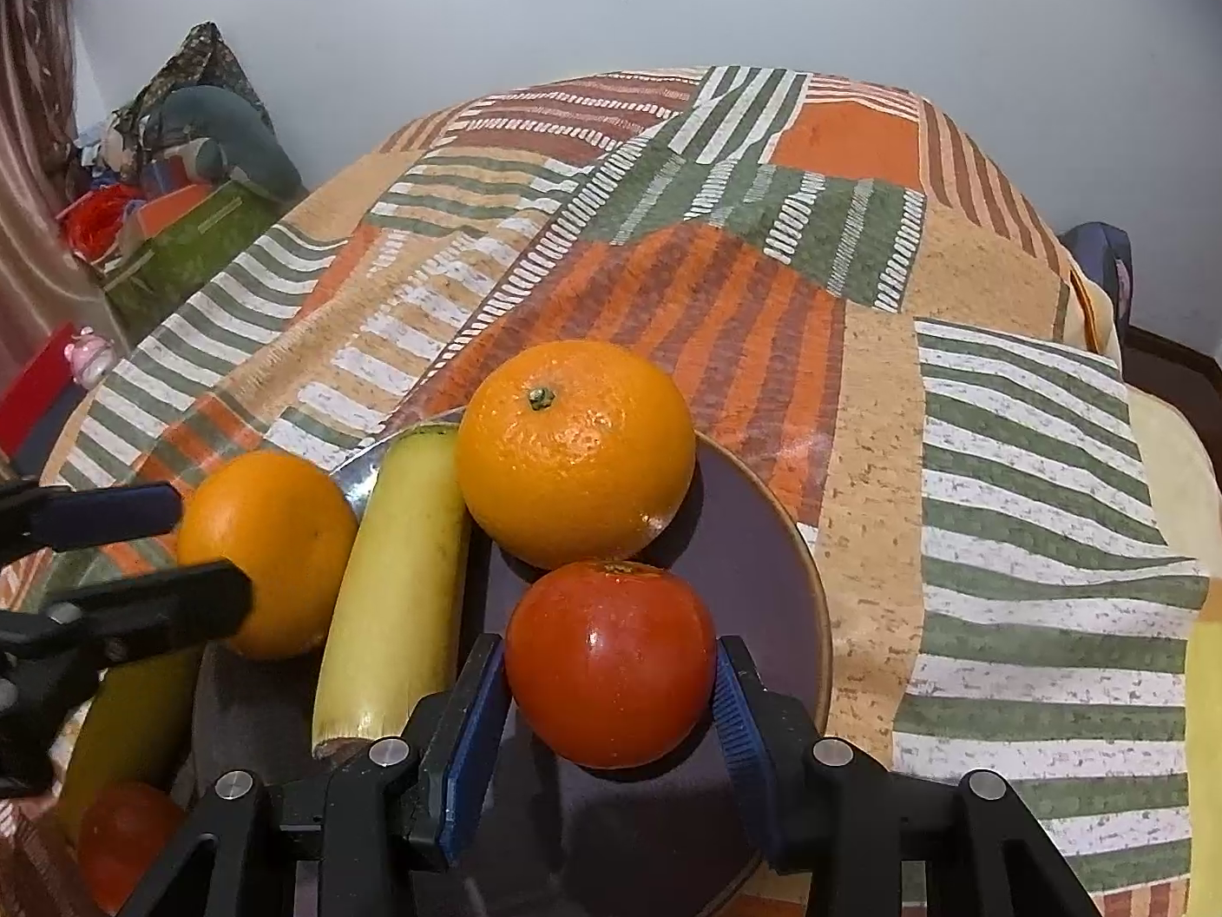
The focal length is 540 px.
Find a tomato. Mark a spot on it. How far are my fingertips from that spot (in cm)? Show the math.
Where the fingertips would meet: at (609, 668), depth ≈ 12.9 cm
Tomato: at (611, 665), depth ≈ 9.4 cm
Forward = object depth − fingertip depth = 9.4 − 12.9 = -3.5 cm
Right of the fingertips ≈ 0.0 cm
Down from the fingertips ≈ -1.1 cm
Total distance = √(forward² + right² + down²) = √((-3.5)² + 0.0² + (-1.1)²) = 3.7 cm
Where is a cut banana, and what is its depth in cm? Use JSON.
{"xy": [399, 583], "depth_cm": 13.0}
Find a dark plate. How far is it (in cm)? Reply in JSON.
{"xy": [774, 553], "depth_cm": 13.8}
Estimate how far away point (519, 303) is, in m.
0.24
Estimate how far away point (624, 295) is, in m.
0.24
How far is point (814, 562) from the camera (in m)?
0.13
